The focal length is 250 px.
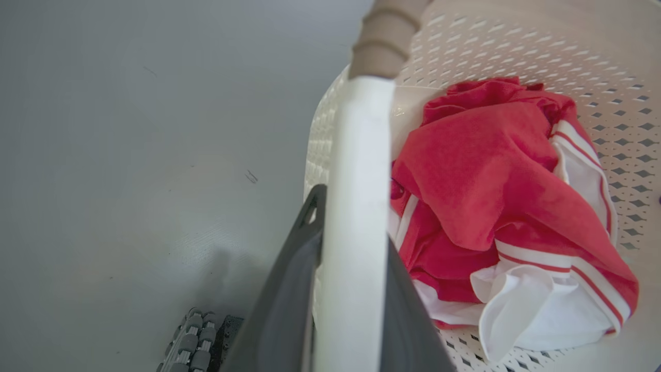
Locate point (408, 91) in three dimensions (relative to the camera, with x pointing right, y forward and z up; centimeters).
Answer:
(6.1, 19.7, 6.7)

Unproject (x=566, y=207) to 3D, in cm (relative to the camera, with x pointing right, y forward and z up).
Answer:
(13.6, 14.1, -1.8)

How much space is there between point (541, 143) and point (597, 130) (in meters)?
0.09

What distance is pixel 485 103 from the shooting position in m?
0.18

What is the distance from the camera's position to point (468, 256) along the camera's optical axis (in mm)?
172

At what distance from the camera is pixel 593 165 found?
0.546 feet

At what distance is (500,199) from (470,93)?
0.08m

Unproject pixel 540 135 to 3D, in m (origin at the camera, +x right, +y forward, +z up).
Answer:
(0.133, 0.155, 0.026)

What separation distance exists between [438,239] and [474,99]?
10.7 cm

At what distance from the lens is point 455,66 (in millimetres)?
176

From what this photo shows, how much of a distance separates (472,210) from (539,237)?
0.05 m

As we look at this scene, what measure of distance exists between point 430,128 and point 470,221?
0.211 ft

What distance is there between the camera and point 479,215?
0.15 m

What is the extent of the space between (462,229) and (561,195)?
0.06 m

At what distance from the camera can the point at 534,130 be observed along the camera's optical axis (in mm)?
154

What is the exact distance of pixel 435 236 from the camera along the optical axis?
17.8 centimetres

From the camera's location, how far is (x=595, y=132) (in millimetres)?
195

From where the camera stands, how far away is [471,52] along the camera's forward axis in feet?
0.54
